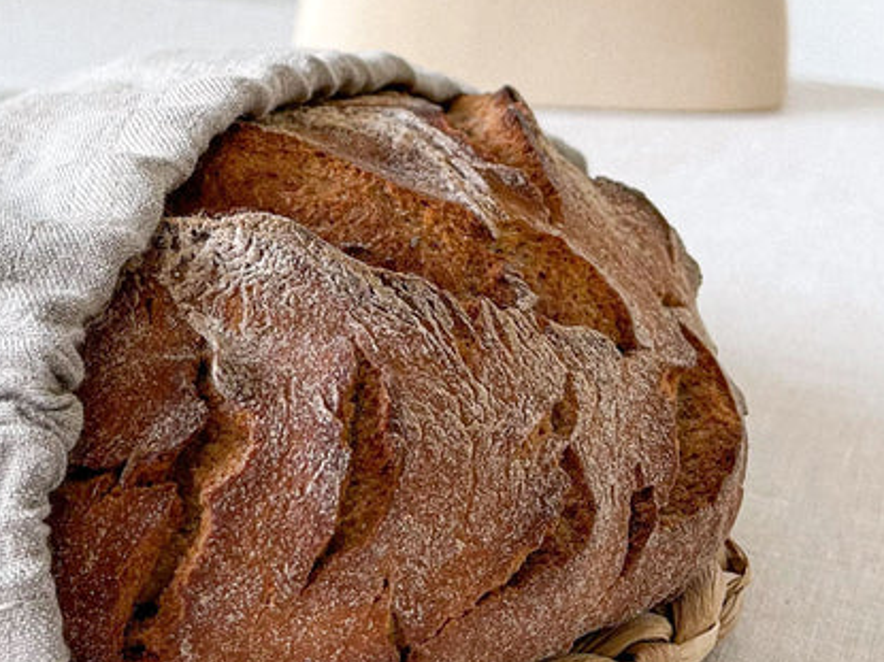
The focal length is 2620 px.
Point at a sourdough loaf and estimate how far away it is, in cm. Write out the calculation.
Location: (386, 411)
Edges: (60, 554), (693, 282)
Size in the image = sqrt((693 - 60)^2 + (554 - 282)^2) = 689 px
Actual size: about 14.4 cm
Depth = focal length * actual size / size in the image = 2620 * 14.4 / 689 = 54.8 cm
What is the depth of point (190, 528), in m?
0.54
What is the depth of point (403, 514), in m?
0.53
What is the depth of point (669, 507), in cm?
56.6
